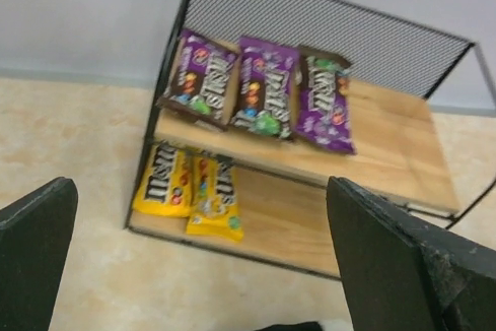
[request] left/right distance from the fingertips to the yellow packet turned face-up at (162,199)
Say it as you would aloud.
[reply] left: four centimetres
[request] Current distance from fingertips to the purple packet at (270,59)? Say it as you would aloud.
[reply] thirty-two centimetres
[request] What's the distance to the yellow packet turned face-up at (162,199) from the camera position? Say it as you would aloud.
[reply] forty-nine centimetres
